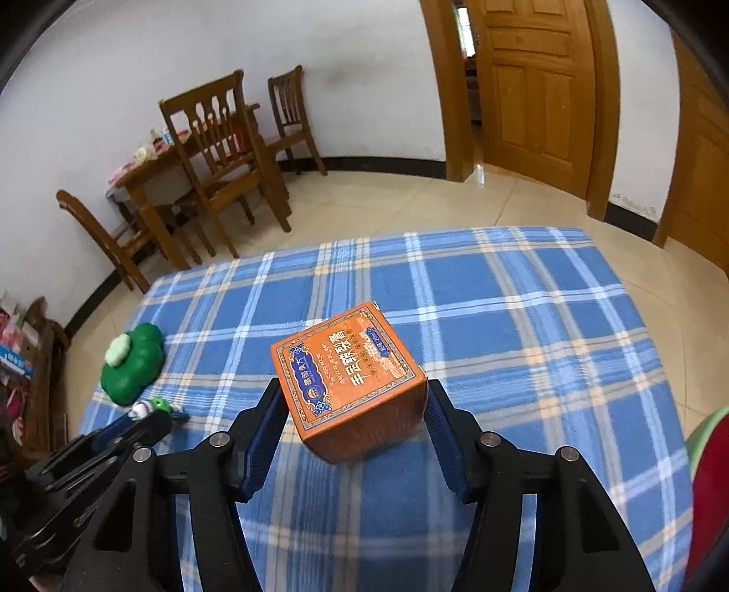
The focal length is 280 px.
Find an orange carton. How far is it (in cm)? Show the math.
Location: (349, 381)
Edges: (291, 413), (412, 358)
Apparent span = sqrt((412 - 291)^2 + (413 - 358)^2) = 133 px
Real span: about 4.8 cm
Distance from the camera = focal length * real span / apparent span = 280 * 4.8 / 133 = 10.1 cm
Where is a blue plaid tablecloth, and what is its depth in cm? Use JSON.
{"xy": [502, 319], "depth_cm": 17.9}
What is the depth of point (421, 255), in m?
0.243
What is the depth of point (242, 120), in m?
0.987
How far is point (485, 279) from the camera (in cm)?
20.8
